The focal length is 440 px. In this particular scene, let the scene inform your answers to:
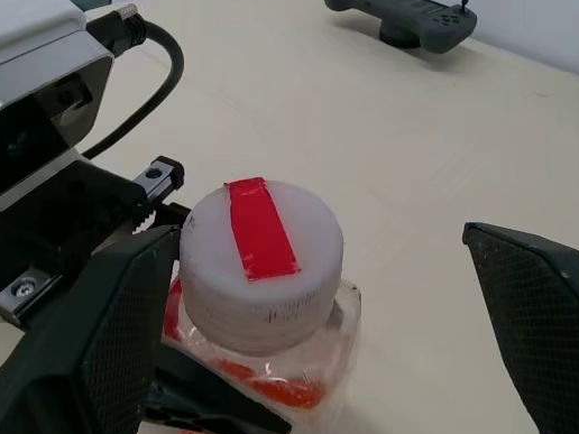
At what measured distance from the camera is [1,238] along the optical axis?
13.7 cm

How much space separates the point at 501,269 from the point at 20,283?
129mm

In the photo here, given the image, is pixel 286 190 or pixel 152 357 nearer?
pixel 152 357

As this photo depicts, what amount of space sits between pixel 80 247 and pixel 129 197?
25 millimetres

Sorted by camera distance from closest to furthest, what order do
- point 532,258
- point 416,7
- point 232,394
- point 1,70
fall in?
point 532,258
point 1,70
point 232,394
point 416,7

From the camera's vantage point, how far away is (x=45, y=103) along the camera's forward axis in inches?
4.34

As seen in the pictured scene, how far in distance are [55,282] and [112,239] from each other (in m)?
0.024

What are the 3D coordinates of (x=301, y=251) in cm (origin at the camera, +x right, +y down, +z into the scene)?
(0.3, 0.8, 10.6)

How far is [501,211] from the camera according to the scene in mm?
368

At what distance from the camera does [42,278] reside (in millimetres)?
130

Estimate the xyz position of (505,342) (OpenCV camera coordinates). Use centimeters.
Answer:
(4.2, 2.5, 8.8)

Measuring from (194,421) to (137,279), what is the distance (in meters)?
0.066

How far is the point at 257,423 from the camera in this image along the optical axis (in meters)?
0.124

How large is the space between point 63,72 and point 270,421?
4.28 inches

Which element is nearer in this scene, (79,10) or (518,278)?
(518,278)

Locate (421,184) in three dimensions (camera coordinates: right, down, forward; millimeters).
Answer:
(115, -29, 387)

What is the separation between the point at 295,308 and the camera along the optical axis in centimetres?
10.2

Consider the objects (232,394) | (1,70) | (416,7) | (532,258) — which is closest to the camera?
(532,258)

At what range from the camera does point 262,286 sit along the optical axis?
0.100m

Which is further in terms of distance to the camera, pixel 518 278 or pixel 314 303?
pixel 314 303

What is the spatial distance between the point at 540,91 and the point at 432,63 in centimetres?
13.2

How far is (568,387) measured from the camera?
69 millimetres

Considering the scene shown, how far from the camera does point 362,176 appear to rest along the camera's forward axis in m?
0.390
